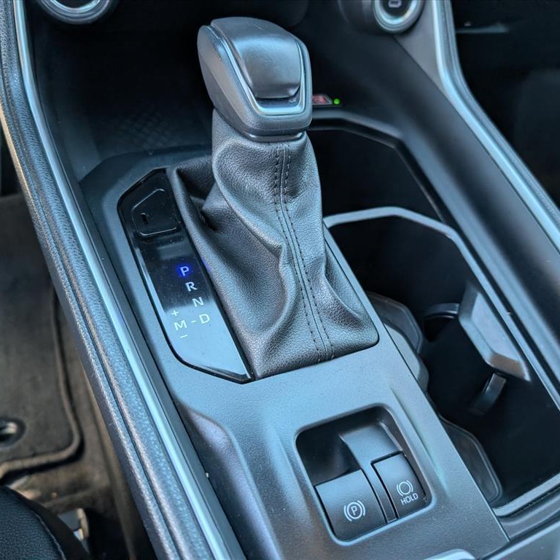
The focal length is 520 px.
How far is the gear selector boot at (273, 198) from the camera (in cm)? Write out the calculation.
Edge pixels: (214, 19), (301, 367)
Physical size ≈ 19.6 cm
Size in pixels = sqrt((301 - 214)^2 + (367 - 19)^2) = 359 px
Depth = focal length * physical size / size in pixels = 520 * 19.6 / 359 = 28.4 cm
